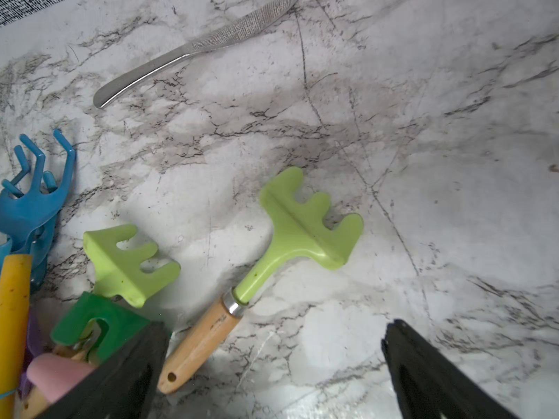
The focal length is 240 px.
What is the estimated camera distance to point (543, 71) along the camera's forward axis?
16.5 centimetres

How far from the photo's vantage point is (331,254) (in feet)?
0.52

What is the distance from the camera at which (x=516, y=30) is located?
0.17 metres

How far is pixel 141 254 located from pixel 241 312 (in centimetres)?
10.0

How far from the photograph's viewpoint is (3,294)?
0.20 meters

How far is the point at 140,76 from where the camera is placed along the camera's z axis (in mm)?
232

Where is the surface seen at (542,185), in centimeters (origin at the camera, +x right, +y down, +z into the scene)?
(17.4, -1.5, 15.8)

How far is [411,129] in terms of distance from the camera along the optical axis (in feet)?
0.58

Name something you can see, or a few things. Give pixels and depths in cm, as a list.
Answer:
- marble tabletop (457,182): 16.8 cm

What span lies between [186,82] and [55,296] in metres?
0.24

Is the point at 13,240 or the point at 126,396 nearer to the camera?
the point at 126,396

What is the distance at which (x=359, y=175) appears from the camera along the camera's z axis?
0.18 m

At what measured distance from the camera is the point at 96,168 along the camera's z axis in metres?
0.23

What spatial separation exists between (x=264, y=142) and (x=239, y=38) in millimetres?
99

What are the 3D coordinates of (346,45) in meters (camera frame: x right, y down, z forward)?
(0.056, -0.128, 0.194)

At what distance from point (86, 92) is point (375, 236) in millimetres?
320

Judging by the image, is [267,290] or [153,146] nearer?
[267,290]

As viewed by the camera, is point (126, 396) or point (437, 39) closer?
point (126, 396)
